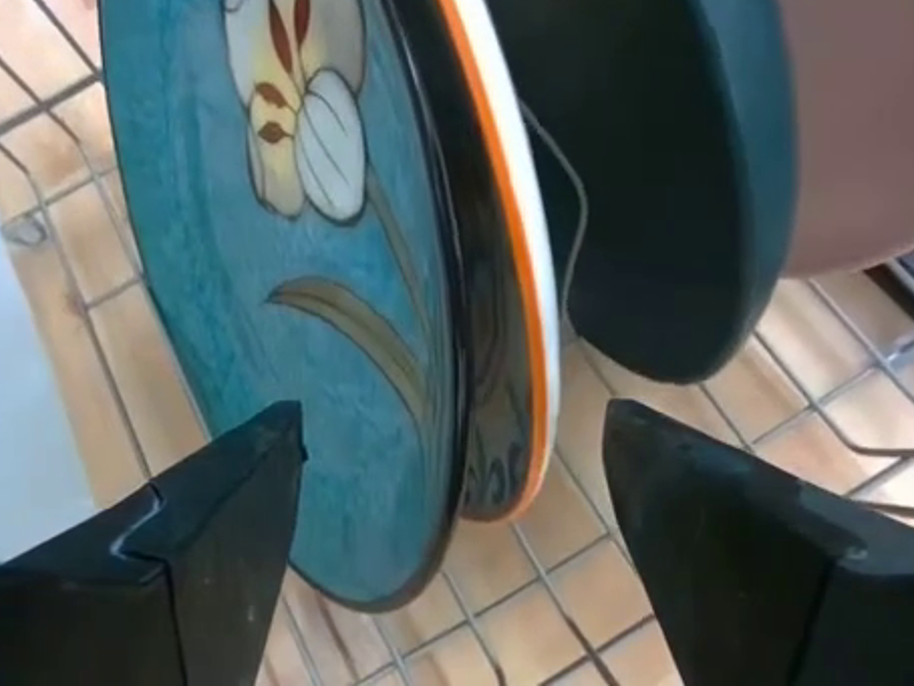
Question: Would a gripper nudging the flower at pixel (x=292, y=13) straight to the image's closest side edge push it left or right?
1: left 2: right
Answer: 1

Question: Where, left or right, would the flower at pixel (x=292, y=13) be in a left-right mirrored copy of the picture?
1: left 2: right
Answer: 2

